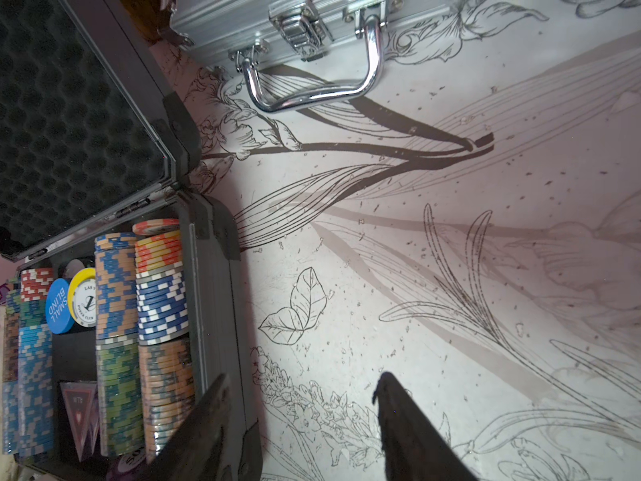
Check whether the distance from the camera to the surface at (394, 264) is below 40 cm.
Yep

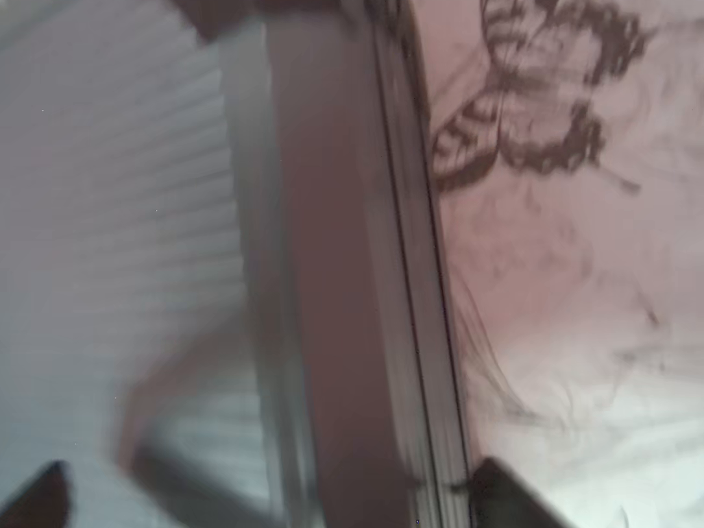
Check whether the distance from the camera to the surface at (626, 318) is below 30 cm.
Yep

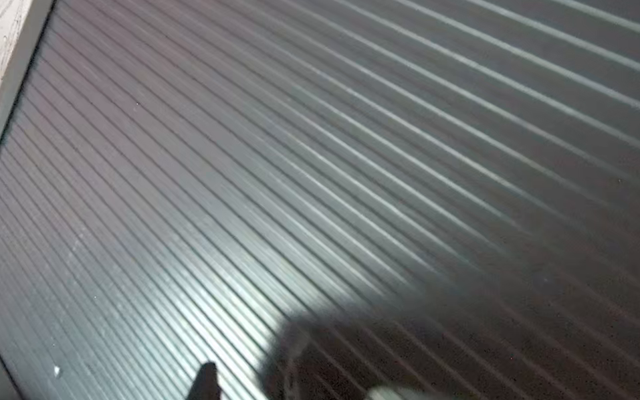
Check whether the distance from the camera to the surface at (236, 140) is below 30 cm.
Yep

